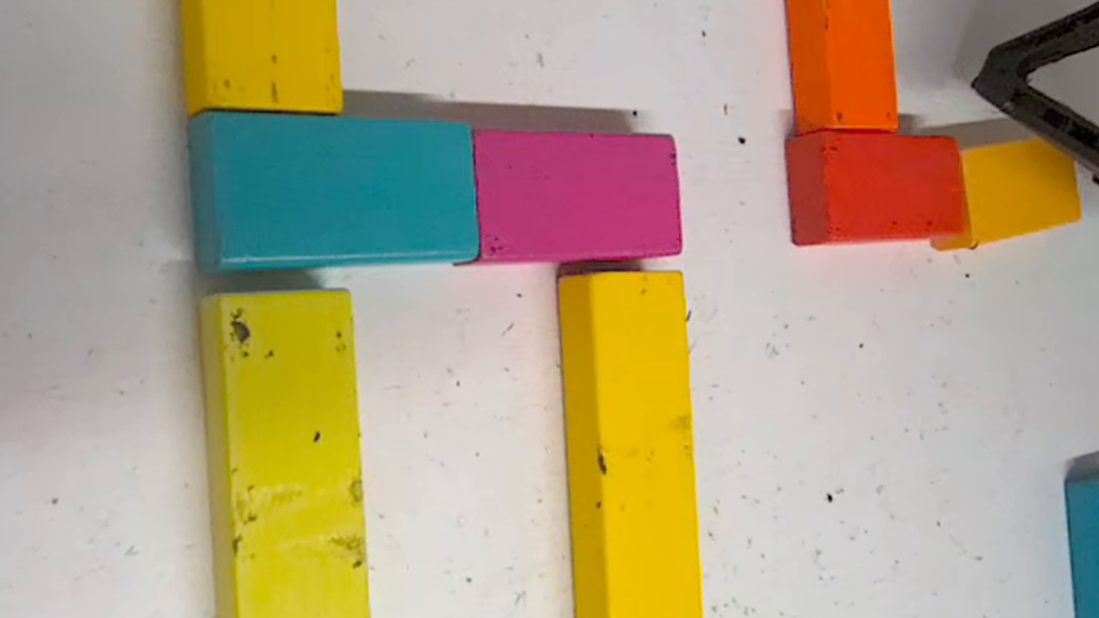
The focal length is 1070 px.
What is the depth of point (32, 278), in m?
0.202
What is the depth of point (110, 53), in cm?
21.0
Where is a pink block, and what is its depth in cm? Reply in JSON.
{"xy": [574, 194], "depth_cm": 24.9}
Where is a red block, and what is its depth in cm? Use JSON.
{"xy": [872, 186], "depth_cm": 30.2}
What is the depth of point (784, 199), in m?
0.305
